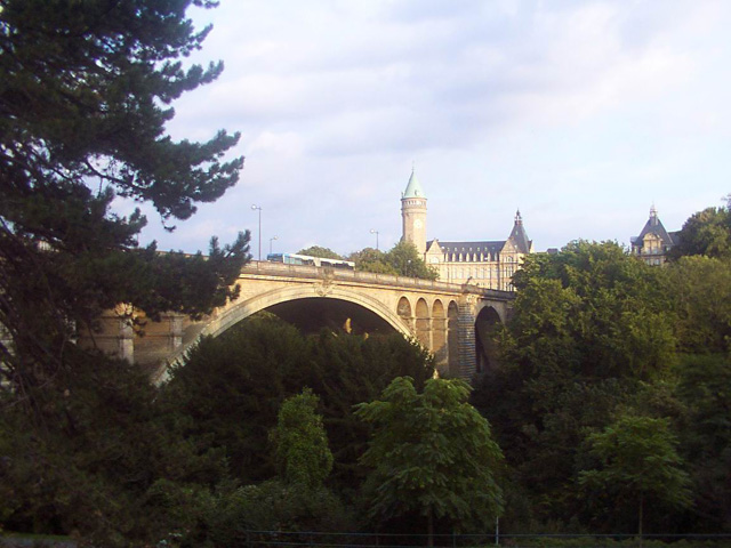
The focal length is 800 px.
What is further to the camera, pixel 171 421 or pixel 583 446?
pixel 583 446

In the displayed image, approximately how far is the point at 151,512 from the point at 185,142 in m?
4.69

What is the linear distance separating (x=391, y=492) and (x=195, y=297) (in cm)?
874

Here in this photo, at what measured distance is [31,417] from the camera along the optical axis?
8.96m

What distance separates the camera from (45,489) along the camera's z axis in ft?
26.8

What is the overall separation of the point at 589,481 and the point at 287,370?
11140 mm

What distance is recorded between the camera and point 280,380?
88.6 ft

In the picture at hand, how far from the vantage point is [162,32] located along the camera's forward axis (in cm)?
1016

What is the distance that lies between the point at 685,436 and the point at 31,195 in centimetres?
1585

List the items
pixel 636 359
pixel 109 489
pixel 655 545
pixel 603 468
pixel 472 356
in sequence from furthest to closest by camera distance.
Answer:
pixel 472 356
pixel 636 359
pixel 603 468
pixel 655 545
pixel 109 489

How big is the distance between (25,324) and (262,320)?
25.0 m

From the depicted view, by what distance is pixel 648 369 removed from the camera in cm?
3559

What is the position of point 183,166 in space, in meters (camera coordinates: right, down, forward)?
(-2.36, -1.40, 10.38)

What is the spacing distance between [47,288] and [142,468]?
2440 millimetres

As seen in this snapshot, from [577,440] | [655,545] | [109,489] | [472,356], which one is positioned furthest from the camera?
[472,356]

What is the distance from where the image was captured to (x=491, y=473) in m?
19.2

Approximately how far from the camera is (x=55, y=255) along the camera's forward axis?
952 centimetres

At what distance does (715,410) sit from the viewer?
1627cm

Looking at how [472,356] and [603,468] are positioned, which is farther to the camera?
[472,356]

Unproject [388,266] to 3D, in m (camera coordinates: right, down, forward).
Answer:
(2.33, -0.74, 79.69)

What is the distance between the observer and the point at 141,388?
9.97 meters

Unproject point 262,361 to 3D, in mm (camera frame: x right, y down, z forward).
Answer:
(-3481, 2943, 26969)

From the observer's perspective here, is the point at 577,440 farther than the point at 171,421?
Yes
